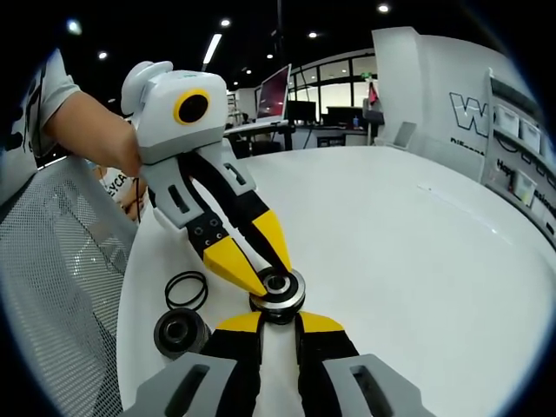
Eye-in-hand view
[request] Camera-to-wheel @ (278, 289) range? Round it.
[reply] About 5 in.
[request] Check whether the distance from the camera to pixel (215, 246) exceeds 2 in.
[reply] Yes.
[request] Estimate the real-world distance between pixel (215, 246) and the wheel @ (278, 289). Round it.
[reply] About 2 in.
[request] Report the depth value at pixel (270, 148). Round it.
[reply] About 85 in.
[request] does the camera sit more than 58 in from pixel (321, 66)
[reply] Yes.
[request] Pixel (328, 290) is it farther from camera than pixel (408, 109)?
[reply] No.
